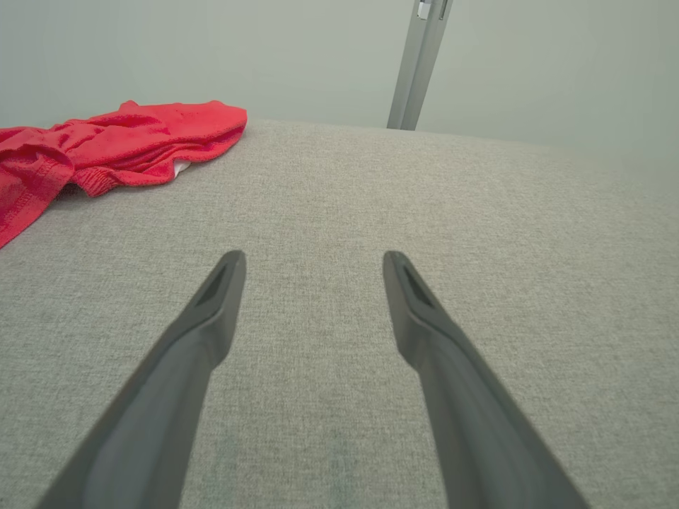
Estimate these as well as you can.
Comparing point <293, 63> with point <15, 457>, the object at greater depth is point <293, 63>.
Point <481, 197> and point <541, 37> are twenty-three inches apart.
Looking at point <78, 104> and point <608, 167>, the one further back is point <78, 104>.
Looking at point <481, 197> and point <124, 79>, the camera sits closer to point <481, 197>.
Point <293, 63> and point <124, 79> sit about thirteen inches from each other.
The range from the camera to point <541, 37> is twenty-seven inches.
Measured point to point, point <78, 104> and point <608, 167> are thirty-six inches apart.
